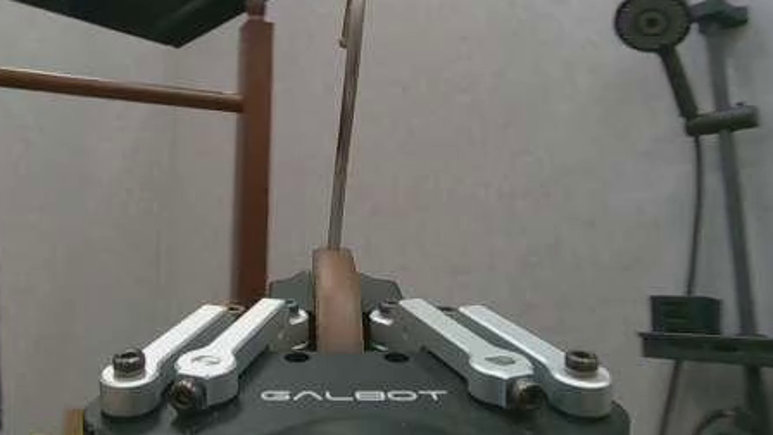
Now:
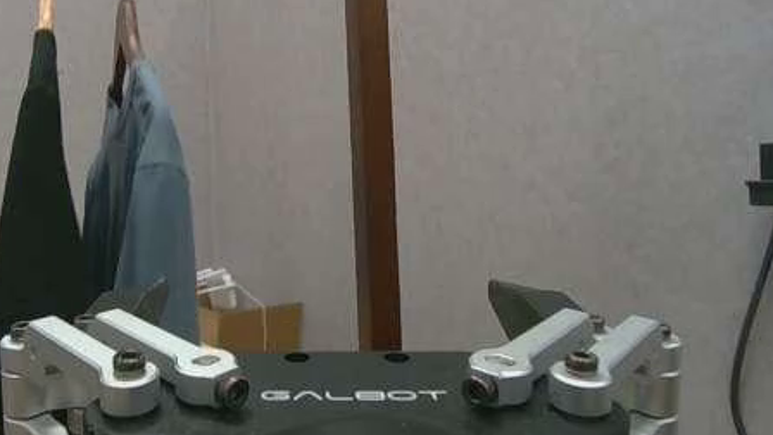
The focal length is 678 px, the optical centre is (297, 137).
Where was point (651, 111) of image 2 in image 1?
[561, 256]
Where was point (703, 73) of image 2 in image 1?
[606, 222]
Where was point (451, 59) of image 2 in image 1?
[385, 193]
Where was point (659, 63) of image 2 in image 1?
[569, 210]
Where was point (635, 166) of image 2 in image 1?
[548, 310]
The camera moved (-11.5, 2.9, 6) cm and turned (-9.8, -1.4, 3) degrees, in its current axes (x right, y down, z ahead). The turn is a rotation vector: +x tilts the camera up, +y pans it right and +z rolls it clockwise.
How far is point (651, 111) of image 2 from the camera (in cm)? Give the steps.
In image 1: (561, 256)
Lens distortion: small
Without the rotation = (561, 256) rotated by (9.8, 1.4, -3) degrees = (579, 125)
Disparity in x = 579 - 651 = -72 px
Pixels from centre = 579 - 297 = 282 px
Depth = (focal length * move right - pixels from centre * move ahead) / disparity = (678 * (-11.5) - 282 * 6) / (-72) = (-7797 - 1692) / (-72) = -9489 / (-72) = 131.8 cm
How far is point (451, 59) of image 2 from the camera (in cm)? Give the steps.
In image 1: (385, 193)
Lens distortion: small
Without the rotation = (385, 193) rotated by (9.8, 1.4, -3) degrees = (402, 72)
Disparity in x = 402 - 451 = -49 px
Pixels from centre = 402 - 297 = 105 px
Depth = (focal length * move right - pixels from centre * move ahead) / disparity = (678 * (-11.5) - 105 * 6) / (-49) = (-7797 - 630) / (-49) = -8427 / (-49) = 172.0 cm
